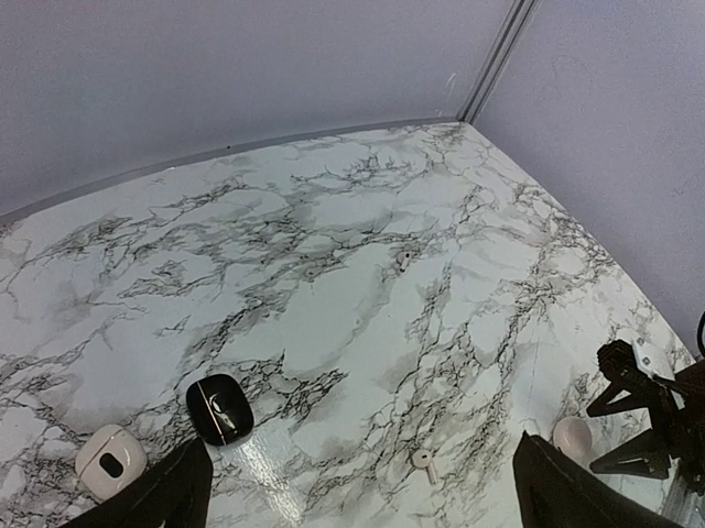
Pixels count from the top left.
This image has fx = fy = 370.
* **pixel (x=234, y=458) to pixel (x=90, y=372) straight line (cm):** 14
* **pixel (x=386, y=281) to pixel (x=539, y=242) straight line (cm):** 29
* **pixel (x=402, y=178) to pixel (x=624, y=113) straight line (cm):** 45
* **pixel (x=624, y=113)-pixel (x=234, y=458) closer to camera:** pixel (x=234, y=458)
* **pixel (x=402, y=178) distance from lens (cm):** 52
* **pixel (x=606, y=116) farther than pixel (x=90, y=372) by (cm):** 30
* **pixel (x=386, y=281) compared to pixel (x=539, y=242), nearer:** pixel (x=386, y=281)
